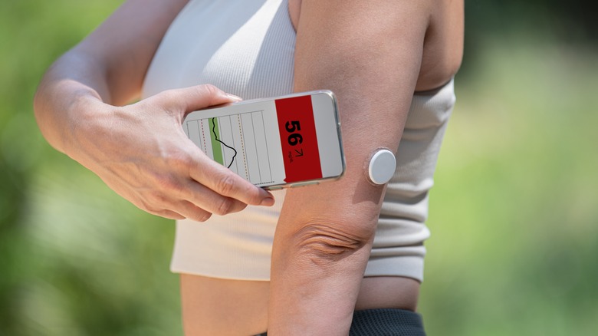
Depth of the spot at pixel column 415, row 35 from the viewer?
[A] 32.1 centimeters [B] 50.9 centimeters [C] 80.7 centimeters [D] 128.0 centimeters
[C]
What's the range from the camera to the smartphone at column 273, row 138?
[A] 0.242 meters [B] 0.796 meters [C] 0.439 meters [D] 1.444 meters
[B]
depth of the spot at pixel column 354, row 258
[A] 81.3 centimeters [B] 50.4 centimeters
[A]
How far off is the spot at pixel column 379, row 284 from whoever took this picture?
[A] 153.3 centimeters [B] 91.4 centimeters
[B]
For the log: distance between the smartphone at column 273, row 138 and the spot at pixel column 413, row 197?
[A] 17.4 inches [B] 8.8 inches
[B]
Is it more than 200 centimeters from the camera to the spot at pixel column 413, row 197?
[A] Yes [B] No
[B]
